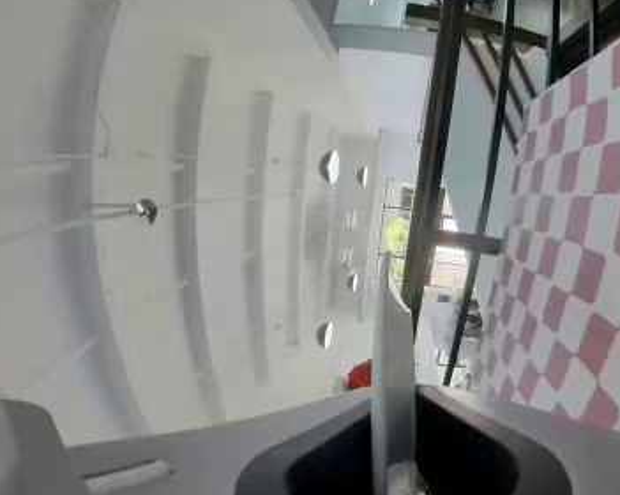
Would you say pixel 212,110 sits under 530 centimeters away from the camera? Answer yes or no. yes
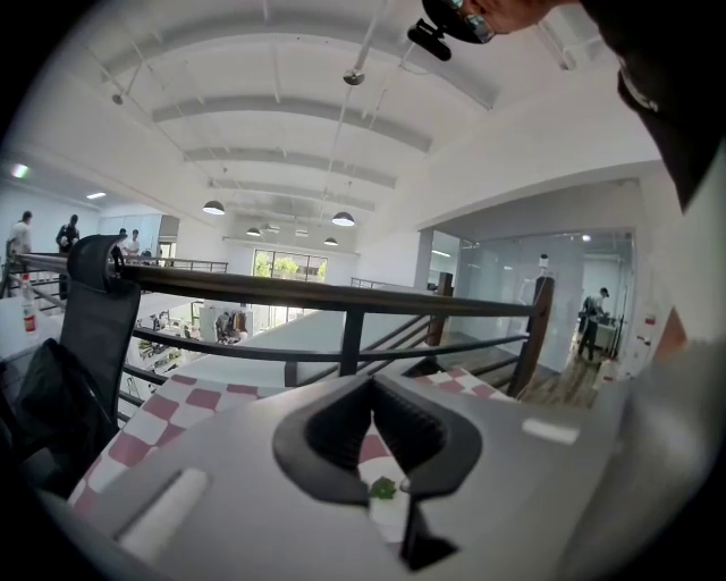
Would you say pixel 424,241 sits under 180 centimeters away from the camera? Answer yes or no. no
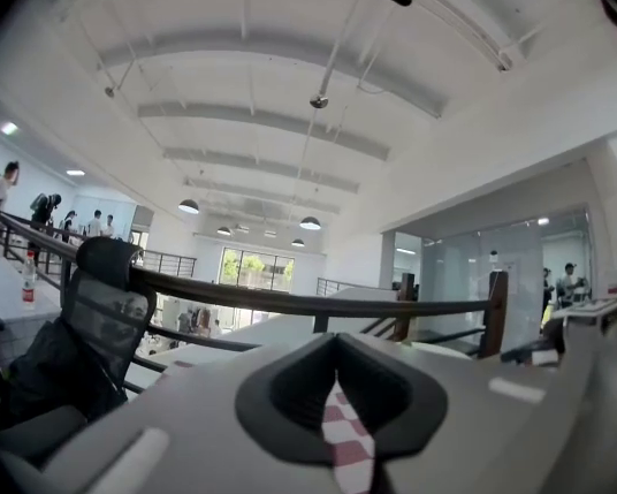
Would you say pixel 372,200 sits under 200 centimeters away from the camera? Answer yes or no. no
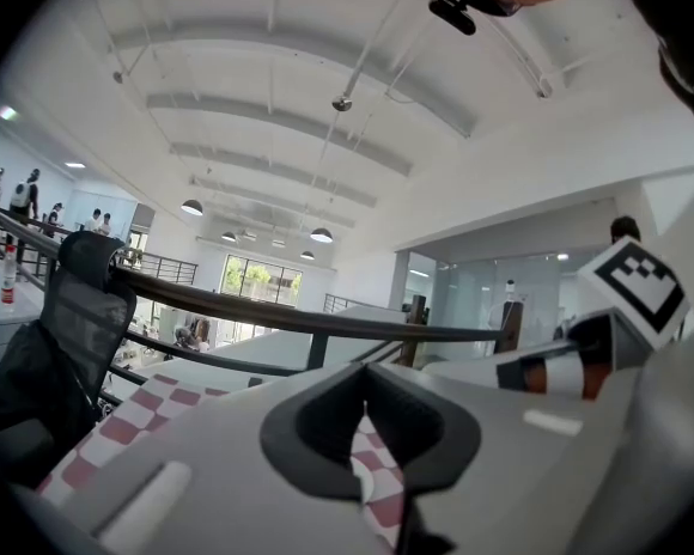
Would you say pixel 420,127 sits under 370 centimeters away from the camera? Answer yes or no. yes
